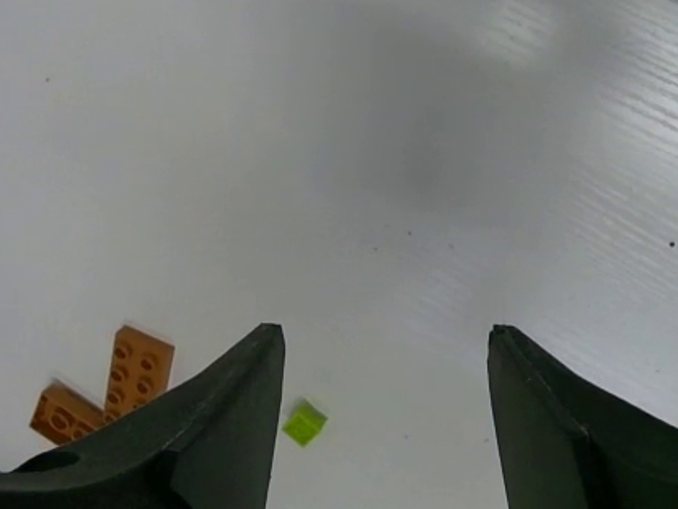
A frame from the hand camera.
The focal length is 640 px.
Prompt: Is the small lime green block on the gripper's right or left side? Answer in a sentence.
Response: The lateral correction needed for the small lime green block is to the left.

Prompt: How far must I push the gripper forward so the fingertips line up with the small lime green block? Answer in a sentence.
Response: Along the tool axis, the small lime green block sits beyond the tool tip by 6.8 centimetres.

